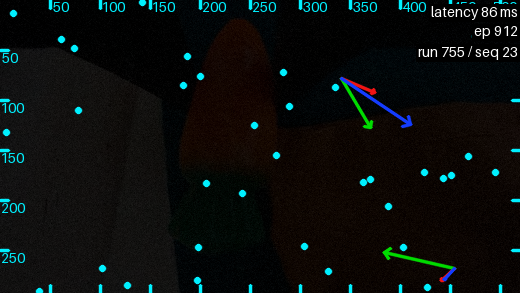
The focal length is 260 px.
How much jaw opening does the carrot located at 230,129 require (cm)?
~3 cm
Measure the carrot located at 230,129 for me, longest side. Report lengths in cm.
~9 cm
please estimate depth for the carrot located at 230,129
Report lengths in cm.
~9 cm
